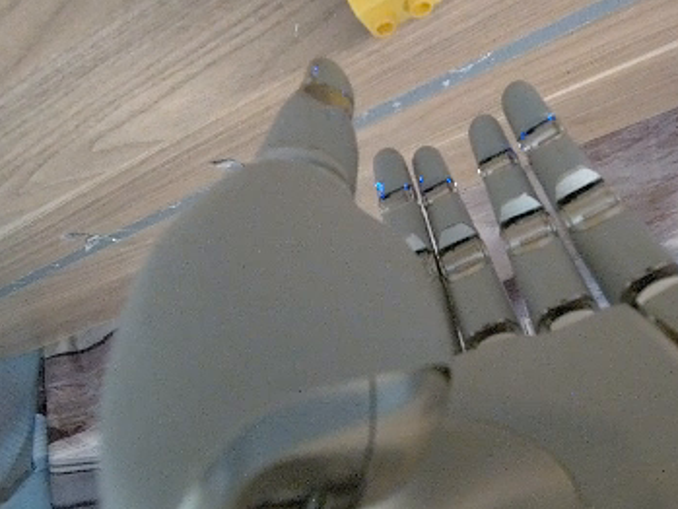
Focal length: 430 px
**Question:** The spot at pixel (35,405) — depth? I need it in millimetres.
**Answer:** 935 millimetres

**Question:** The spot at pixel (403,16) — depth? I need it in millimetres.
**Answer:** 163 millimetres

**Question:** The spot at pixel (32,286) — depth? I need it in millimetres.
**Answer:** 536 millimetres

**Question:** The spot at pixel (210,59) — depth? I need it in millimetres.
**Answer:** 225 millimetres

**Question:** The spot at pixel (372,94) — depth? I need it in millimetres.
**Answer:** 279 millimetres

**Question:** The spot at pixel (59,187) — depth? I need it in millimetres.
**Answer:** 328 millimetres

